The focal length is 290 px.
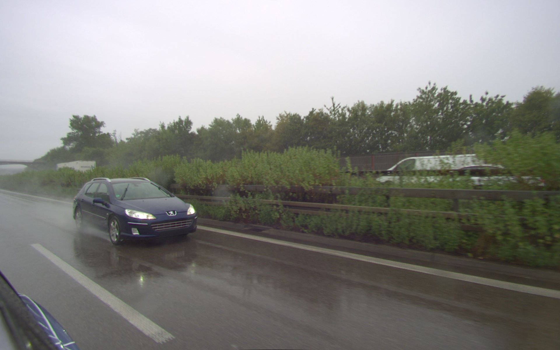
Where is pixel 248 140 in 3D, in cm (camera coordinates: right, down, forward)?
(-399, -483, 4301)

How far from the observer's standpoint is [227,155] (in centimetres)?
4594

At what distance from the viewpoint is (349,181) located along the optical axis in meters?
7.38

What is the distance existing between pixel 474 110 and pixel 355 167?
82.6 ft

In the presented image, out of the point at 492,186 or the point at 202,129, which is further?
the point at 202,129

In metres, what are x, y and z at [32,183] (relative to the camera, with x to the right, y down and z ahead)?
(-26.99, 1.06, 32.32)

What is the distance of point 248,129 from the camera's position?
4869 centimetres

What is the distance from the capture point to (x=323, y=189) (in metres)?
7.35

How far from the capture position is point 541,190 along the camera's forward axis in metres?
4.69

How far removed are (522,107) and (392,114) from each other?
1070 cm

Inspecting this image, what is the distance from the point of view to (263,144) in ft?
135

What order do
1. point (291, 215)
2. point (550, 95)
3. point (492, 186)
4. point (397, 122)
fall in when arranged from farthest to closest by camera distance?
point (397, 122)
point (550, 95)
point (291, 215)
point (492, 186)

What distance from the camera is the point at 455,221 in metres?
5.23

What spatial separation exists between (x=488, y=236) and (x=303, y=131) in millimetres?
29857

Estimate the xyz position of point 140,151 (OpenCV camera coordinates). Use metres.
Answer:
(-30.10, -4.80, 64.94)

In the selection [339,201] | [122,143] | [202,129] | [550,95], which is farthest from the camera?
[122,143]

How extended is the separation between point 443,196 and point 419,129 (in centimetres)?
2381

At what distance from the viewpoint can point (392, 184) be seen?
7.41 meters

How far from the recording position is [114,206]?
306 inches

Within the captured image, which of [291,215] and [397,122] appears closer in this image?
[291,215]

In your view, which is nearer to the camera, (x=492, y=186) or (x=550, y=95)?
(x=492, y=186)

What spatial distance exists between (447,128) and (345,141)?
902 centimetres

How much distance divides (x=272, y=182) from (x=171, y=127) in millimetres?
54770
